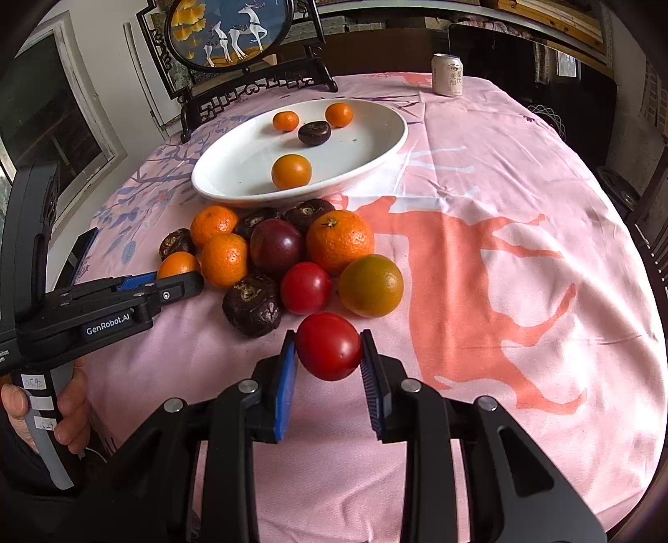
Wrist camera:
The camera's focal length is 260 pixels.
Does the camera see pixel (204, 204) at a greater distance than pixel (141, 106)? True or false? False
Does the camera see pixel (462, 333) at a greater distance than pixel (127, 307)? True or false? True
Does the camera see pixel (358, 142) at a greater distance than pixel (460, 82)? True or false? False
How far is pixel (187, 83) from where the picture was taken? (Unit: cm) Digits only. 114.6
